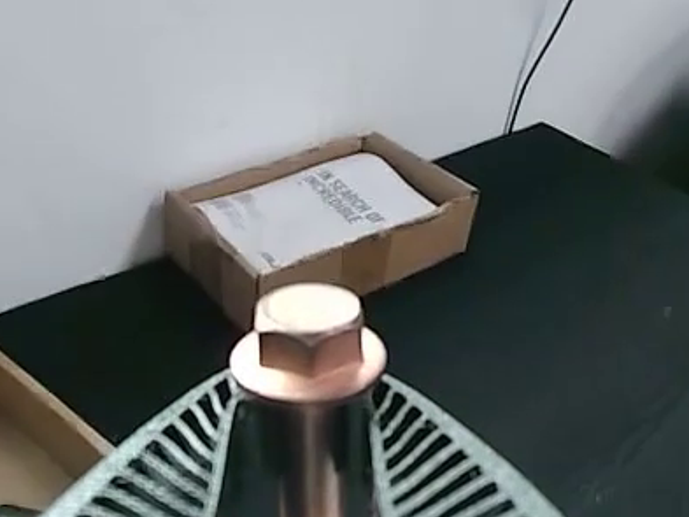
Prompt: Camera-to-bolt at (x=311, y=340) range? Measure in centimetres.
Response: 10.7

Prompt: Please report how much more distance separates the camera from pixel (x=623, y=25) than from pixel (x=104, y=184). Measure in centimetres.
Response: 25.0

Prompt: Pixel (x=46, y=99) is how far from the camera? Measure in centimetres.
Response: 43.3

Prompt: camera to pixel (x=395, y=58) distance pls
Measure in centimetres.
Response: 57.4

